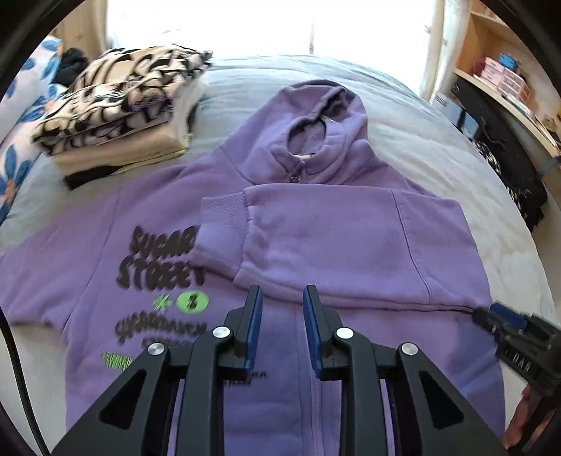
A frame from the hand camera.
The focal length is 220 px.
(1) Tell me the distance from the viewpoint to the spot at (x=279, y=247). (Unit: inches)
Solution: 8.2 inches
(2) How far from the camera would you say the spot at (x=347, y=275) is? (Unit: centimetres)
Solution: 19.4 centimetres
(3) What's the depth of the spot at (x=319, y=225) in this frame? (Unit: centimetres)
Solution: 22.5 centimetres
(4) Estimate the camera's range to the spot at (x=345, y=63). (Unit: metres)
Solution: 0.703 metres
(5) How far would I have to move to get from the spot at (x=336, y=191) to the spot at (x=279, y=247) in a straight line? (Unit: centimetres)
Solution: 10.1 centimetres
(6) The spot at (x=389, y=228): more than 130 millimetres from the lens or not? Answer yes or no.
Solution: Yes
